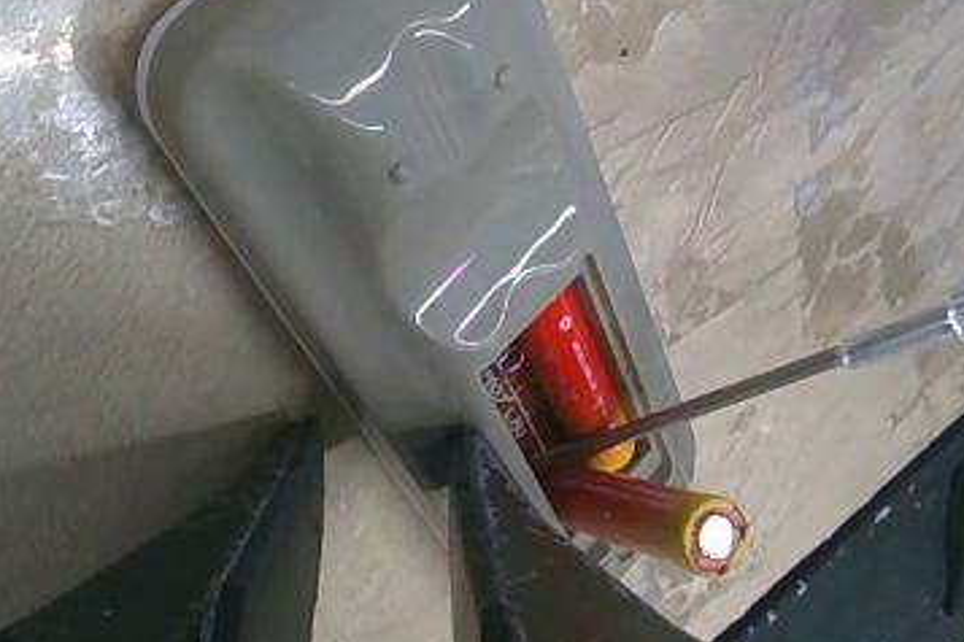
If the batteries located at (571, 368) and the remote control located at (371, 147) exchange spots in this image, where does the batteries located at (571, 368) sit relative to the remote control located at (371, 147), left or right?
left

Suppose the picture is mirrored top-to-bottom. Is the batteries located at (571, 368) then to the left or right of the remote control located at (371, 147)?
right

